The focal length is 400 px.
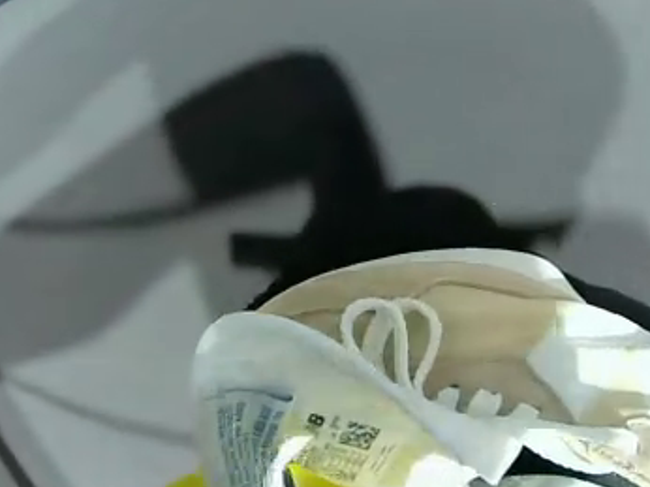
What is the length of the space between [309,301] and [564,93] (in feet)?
0.511

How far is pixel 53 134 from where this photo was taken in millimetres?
211

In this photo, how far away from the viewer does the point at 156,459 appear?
206mm

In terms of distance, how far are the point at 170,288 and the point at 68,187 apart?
99 millimetres

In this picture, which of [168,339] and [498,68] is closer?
[498,68]

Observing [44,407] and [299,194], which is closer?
[299,194]

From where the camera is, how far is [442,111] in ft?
0.543

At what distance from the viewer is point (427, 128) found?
0.549ft

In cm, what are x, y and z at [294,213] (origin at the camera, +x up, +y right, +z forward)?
(1.4, -1.4, 18.1)

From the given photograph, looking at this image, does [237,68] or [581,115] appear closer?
[581,115]

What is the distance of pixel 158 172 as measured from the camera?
195 millimetres

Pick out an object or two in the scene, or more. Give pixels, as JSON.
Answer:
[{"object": "white tongue", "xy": [316, 429]}]

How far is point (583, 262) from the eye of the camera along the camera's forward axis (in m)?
0.154

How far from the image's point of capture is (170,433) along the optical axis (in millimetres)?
202

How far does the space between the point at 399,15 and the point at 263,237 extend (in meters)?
0.127

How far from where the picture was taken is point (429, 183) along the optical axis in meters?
0.168

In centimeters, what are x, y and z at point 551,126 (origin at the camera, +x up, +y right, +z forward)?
(5.7, 10.3, 15.5)

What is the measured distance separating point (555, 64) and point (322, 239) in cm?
14.4
